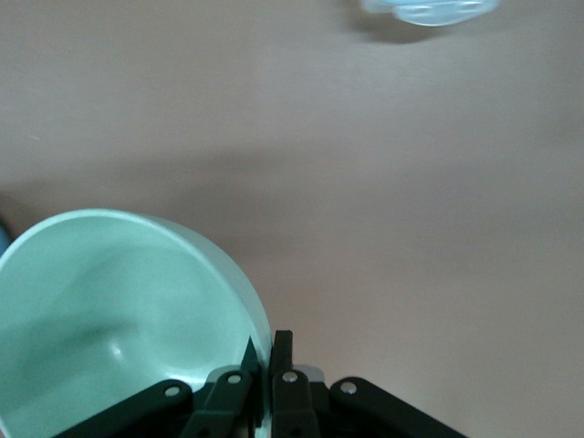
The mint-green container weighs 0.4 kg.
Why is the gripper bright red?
The gripper isn't red; it is black with some silver-coloured metal parts.
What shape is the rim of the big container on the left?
Its rim is round.
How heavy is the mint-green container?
It weighs 0.4 kg.
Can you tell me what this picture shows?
A black gripper is at the edge of a pale mint-green container on a plain greyish-beige surface, with part of a light blue object at the top and a bit of something blue at the left edge.
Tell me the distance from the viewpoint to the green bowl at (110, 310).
19.1 cm
